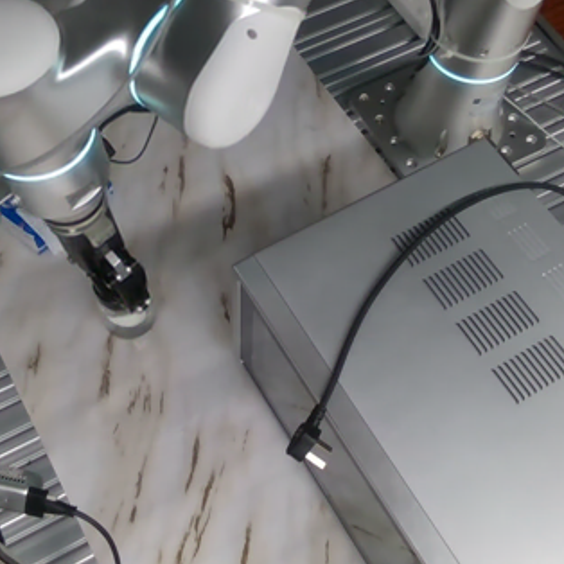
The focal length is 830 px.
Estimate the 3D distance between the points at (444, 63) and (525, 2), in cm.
13.9
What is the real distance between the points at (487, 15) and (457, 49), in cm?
7.1
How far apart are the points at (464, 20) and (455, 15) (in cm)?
1.4
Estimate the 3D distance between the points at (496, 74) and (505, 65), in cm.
1.6
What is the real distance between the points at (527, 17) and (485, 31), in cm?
5.0
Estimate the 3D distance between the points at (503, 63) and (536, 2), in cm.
9.6
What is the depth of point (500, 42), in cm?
101.8
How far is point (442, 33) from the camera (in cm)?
104.9
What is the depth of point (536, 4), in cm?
98.4
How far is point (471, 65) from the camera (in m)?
1.056
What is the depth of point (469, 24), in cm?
100.5
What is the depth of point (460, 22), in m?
1.012
